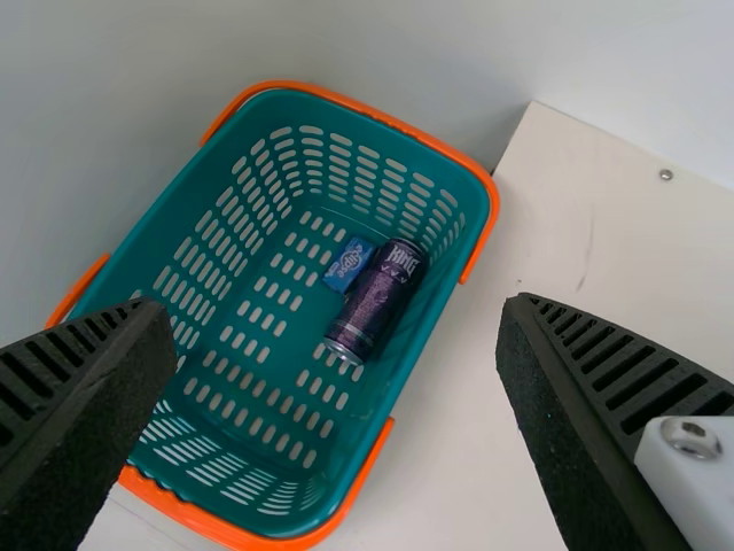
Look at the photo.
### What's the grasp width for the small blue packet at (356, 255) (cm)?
3.6 cm

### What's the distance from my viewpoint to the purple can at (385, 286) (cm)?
52.6 cm

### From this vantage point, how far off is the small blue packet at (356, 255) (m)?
0.574 m

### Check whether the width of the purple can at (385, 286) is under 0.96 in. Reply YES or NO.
NO

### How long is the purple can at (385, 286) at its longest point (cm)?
16.0 cm

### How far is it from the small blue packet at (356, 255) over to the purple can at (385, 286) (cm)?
7.1 cm

